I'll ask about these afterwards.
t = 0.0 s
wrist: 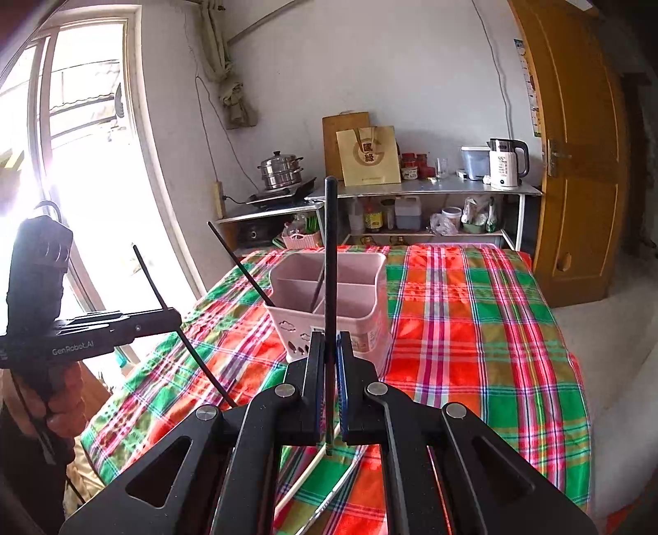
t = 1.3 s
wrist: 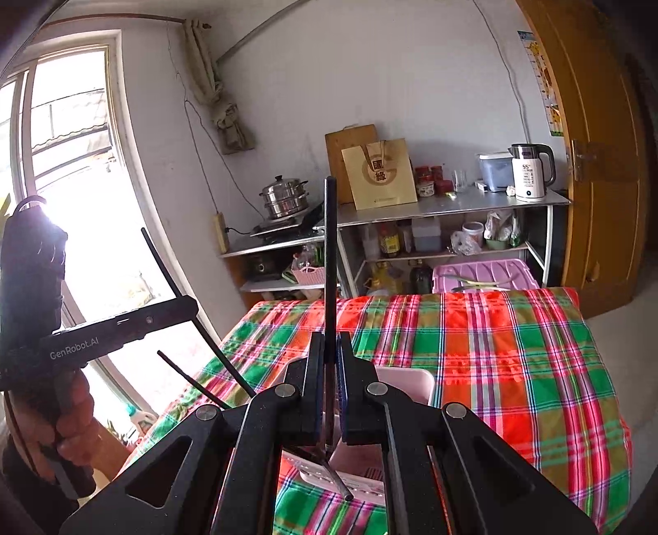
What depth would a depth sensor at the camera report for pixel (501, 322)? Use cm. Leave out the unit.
36.5

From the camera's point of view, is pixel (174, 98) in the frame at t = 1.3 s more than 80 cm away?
yes

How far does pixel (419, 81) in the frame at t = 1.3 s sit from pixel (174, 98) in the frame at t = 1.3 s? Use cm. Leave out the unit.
140.7

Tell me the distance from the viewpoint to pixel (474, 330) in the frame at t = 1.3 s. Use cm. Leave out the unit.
37.8

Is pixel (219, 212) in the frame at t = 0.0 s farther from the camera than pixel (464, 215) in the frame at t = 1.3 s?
yes

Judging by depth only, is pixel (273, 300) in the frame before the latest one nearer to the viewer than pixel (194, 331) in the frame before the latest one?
yes

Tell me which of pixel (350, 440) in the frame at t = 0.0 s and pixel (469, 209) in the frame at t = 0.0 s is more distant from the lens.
pixel (469, 209) in the frame at t = 0.0 s

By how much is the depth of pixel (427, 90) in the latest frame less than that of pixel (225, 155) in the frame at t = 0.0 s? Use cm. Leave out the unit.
44.9

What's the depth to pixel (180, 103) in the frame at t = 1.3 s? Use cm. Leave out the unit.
105.2

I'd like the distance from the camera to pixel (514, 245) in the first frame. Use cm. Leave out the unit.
107.5

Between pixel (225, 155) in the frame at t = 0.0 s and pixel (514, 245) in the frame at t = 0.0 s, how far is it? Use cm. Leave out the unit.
185.1

